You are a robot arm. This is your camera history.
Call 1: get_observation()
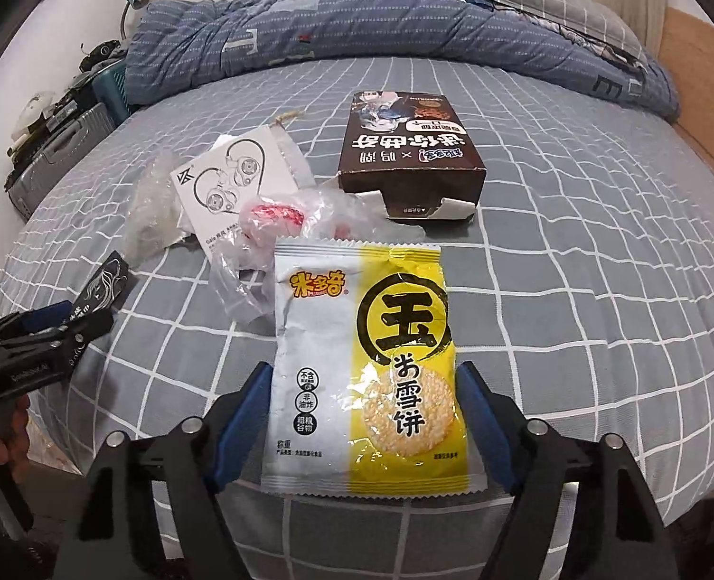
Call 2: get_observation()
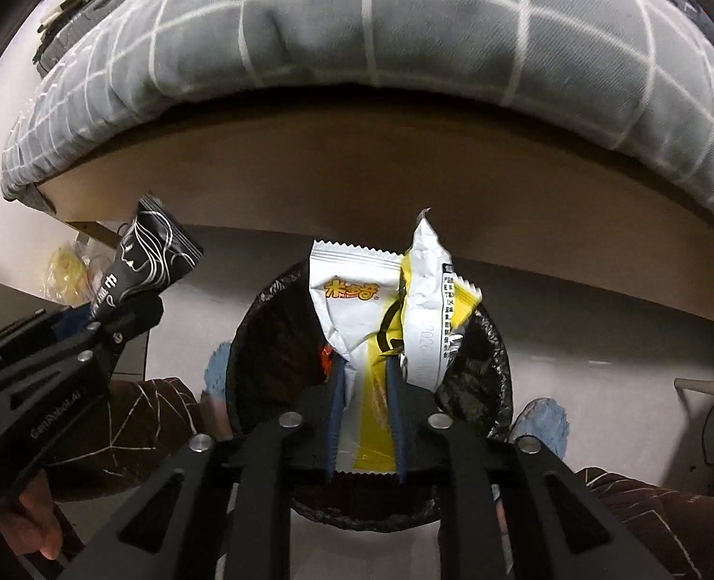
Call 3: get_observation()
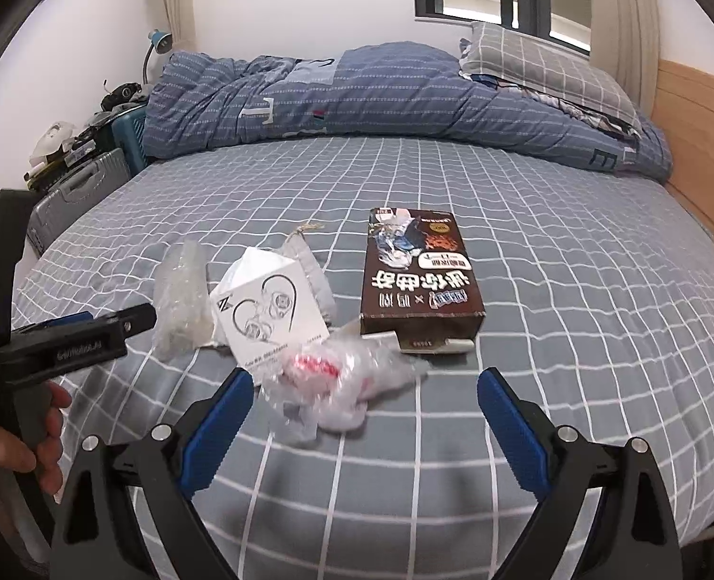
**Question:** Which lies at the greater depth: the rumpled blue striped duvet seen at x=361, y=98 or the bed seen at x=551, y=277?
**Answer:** The rumpled blue striped duvet.

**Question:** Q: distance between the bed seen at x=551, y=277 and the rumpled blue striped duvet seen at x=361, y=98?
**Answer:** About 68.3 centimetres.

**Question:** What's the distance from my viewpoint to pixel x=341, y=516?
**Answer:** About 13.3 centimetres.

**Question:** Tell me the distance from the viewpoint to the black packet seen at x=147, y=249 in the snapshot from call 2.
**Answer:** About 12.6 centimetres.

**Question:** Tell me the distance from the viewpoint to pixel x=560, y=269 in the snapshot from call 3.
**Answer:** About 29.7 centimetres.

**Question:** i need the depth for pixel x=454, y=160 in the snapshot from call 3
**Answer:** About 61.8 centimetres.

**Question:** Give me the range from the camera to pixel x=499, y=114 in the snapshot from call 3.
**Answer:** About 63.6 centimetres.

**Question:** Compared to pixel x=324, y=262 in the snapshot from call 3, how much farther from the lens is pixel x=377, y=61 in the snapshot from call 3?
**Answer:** About 34.4 centimetres.

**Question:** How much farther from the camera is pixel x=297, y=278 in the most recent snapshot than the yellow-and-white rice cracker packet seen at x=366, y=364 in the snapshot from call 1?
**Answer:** 9.1 centimetres.

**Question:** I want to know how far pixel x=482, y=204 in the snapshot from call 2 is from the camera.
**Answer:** About 17.7 centimetres.

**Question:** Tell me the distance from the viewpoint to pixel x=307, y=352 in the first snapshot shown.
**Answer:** About 11.4 centimetres.

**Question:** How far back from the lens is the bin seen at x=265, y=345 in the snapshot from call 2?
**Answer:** About 31.7 centimetres.

